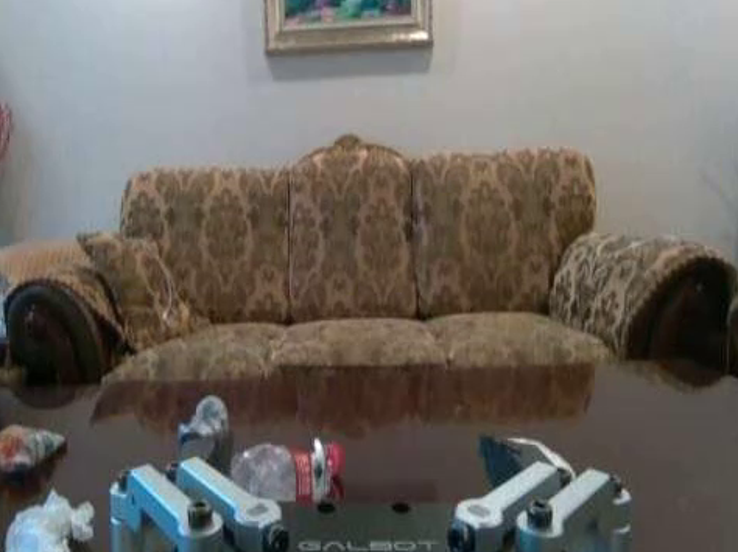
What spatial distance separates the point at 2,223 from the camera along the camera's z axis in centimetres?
234.7

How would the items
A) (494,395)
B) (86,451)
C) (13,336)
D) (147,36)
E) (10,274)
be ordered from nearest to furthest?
(86,451), (494,395), (13,336), (10,274), (147,36)

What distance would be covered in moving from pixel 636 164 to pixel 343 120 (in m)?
1.37

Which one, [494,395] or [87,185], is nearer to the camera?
[494,395]

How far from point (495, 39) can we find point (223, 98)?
50.92 inches

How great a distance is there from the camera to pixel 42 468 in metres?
0.68

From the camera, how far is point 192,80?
2.35m

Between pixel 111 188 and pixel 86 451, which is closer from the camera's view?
pixel 86 451

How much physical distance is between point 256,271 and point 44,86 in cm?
133.1

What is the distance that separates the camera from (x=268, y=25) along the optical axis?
233.4cm

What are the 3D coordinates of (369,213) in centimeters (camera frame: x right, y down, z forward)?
(-0.4, -19.6, 211.8)

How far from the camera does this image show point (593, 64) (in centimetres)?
241.0

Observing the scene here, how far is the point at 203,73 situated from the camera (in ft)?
7.73

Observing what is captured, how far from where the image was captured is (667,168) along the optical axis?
96.61 inches

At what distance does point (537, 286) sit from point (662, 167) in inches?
34.61

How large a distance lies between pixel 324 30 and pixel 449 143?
70.8cm

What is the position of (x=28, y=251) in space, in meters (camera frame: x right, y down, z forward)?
(-1.429, -0.079, 1.991)

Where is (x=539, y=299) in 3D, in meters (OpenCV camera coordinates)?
(0.671, 0.069, 2.076)

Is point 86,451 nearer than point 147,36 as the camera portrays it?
Yes

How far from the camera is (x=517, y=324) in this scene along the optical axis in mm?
1802

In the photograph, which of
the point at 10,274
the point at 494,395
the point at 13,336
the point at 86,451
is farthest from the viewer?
the point at 10,274

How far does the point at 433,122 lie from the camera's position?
7.906 ft

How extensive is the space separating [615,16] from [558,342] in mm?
1426
